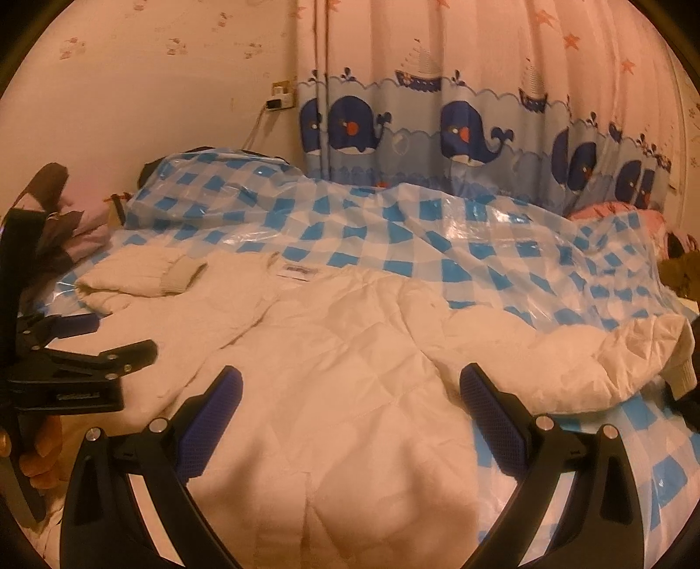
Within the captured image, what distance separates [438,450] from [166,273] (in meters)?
0.460

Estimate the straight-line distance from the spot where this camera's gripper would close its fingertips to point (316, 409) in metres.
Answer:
0.092

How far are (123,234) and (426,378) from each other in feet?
2.561

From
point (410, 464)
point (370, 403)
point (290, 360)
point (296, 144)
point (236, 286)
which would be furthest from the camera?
point (296, 144)

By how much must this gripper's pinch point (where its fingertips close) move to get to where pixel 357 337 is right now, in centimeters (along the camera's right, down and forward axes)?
(0.7, 1.0, 15.3)

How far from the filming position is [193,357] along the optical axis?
0.794 ft

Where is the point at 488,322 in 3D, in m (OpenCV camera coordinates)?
(0.173, 0.036, 0.305)

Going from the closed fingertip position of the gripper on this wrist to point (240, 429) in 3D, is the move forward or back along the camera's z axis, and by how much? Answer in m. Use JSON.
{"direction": "forward", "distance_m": 0.040}

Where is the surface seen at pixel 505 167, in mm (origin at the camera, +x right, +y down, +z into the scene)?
(556, -447, 772)

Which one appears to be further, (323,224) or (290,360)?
(323,224)

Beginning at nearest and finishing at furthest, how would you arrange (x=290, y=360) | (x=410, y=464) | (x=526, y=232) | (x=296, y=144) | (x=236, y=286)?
1. (x=410, y=464)
2. (x=290, y=360)
3. (x=236, y=286)
4. (x=526, y=232)
5. (x=296, y=144)

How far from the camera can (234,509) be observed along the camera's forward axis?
115 millimetres

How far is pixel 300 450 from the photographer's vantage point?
164 millimetres

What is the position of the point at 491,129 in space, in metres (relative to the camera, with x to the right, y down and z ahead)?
(0.488, -0.563, 0.711)

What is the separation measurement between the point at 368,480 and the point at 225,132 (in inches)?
54.14

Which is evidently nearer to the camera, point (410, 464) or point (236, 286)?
point (410, 464)

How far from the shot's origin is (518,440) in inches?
2.39

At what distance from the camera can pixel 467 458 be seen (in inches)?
6.34

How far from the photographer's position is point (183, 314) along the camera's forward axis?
31.8 cm

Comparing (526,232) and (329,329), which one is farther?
(526,232)

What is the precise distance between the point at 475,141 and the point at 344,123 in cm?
47.7

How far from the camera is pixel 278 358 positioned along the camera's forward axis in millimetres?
251

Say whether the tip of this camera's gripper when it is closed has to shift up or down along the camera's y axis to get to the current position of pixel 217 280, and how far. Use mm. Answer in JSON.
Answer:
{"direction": "up", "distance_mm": 58}

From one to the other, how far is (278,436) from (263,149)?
1.282 m

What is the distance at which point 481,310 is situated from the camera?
322mm

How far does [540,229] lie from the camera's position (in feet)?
1.741

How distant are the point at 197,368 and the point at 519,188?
1.076 meters
